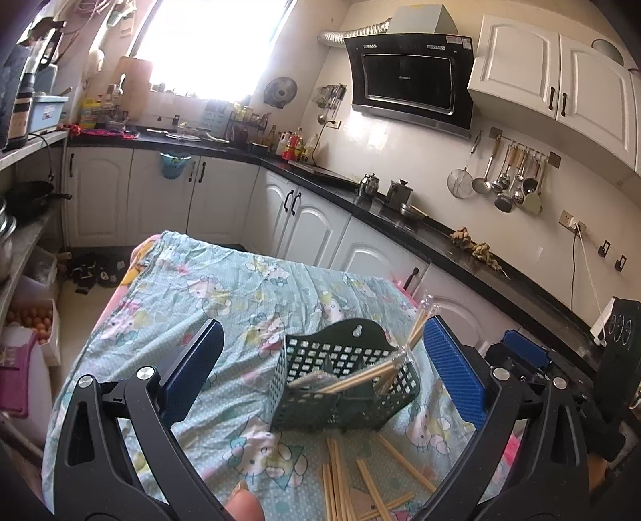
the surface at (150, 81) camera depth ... 109.6 cm.
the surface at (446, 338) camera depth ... 9.4 cm.
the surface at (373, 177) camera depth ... 130.8 cm.
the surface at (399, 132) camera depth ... 140.5 cm.
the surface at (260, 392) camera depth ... 31.4 cm.
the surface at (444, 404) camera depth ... 37.9 cm.
